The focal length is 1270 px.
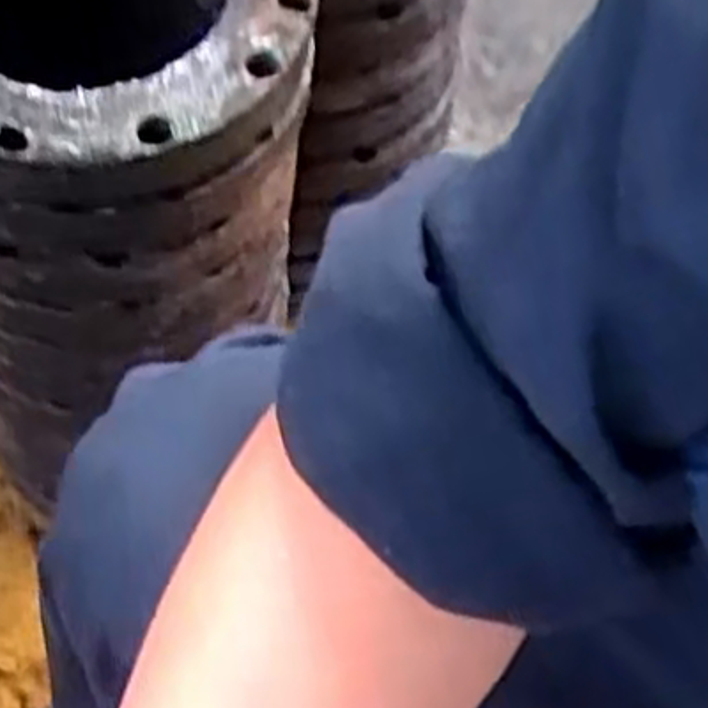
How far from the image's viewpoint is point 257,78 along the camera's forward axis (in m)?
0.529

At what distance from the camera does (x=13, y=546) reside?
0.850m

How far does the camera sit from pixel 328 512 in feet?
0.941

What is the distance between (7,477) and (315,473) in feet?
2.030

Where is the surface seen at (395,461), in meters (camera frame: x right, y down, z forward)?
(0.009, 0.023, 0.276)

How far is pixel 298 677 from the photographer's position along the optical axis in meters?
0.287

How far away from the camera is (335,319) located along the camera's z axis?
0.294 m

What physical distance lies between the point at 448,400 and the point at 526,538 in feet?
0.116

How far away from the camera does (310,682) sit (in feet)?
0.946

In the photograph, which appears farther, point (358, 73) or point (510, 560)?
point (358, 73)

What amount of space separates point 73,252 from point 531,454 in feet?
1.086

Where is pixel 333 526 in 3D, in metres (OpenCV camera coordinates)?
(-0.005, 0.039, 0.287)

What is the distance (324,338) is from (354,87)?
45.3 centimetres

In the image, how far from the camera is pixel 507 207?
0.901 feet

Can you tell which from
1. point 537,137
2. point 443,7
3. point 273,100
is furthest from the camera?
point 443,7

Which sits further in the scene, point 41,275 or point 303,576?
point 41,275

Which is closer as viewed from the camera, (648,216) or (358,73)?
(648,216)

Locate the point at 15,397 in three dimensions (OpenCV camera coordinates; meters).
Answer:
(-0.190, 0.024, 0.698)

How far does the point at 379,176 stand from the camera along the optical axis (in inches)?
31.63

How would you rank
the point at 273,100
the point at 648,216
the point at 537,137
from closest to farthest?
the point at 648,216, the point at 537,137, the point at 273,100

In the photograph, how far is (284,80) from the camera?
0.533 meters

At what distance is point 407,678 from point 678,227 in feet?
0.419
